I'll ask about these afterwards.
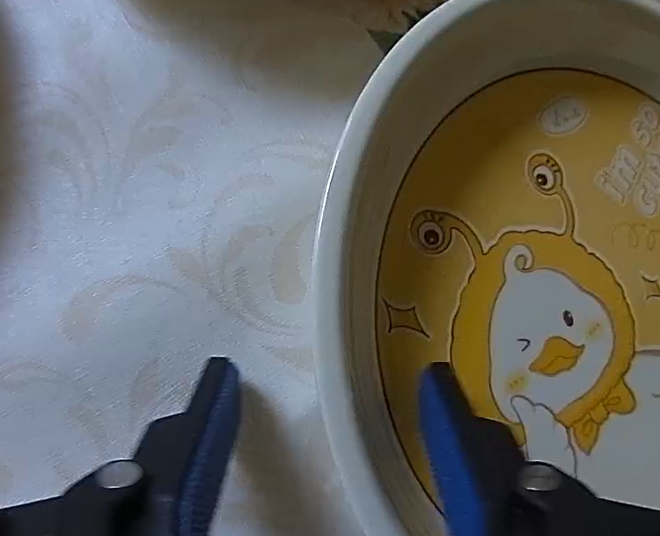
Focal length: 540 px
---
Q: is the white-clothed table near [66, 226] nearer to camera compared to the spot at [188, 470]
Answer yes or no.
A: No.
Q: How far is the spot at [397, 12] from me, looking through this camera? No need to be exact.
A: 15cm.
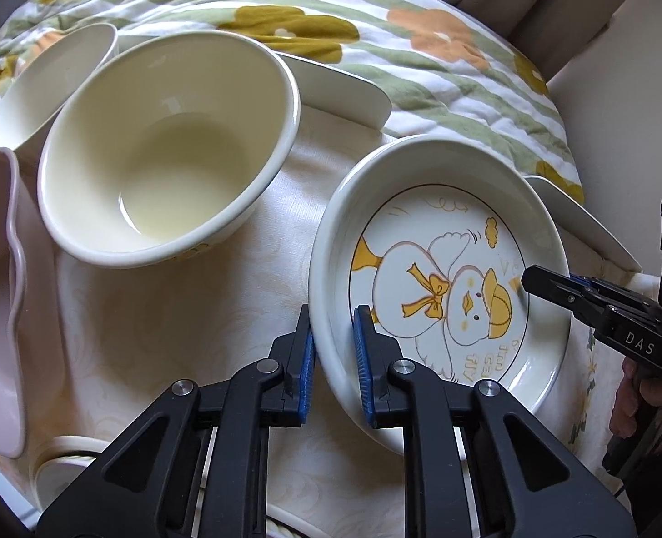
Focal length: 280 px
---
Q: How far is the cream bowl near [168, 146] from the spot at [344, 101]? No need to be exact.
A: 10cm.
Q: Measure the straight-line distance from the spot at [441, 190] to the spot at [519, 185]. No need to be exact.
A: 6cm.
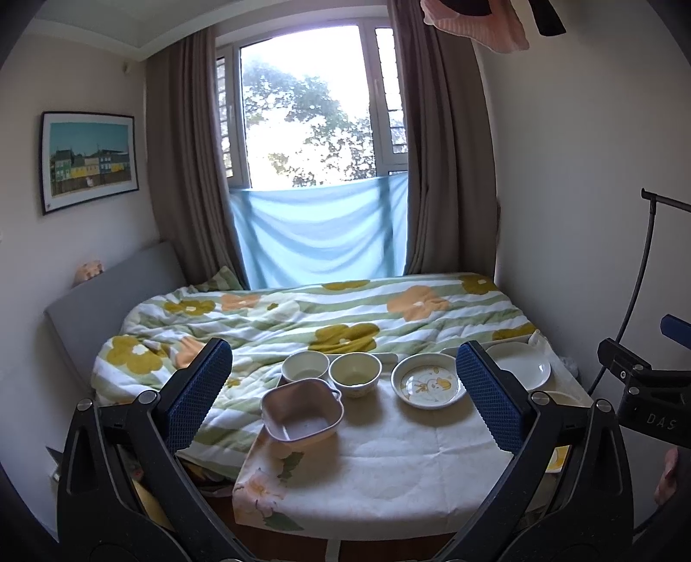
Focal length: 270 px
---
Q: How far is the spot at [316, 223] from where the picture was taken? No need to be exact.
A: 167cm.
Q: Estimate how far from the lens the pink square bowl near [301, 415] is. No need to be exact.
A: 47cm.
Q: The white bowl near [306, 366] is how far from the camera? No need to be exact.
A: 58cm.
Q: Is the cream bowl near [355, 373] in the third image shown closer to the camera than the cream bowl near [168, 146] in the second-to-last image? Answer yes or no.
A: No.
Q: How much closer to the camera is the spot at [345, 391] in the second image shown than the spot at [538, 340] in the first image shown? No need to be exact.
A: 4cm.
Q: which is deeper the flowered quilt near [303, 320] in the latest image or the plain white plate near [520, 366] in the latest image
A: The flowered quilt.
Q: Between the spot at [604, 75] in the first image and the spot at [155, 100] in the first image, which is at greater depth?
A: The spot at [604, 75] in the first image.
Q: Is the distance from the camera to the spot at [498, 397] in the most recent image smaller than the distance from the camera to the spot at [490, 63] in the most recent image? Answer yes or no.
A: Yes.
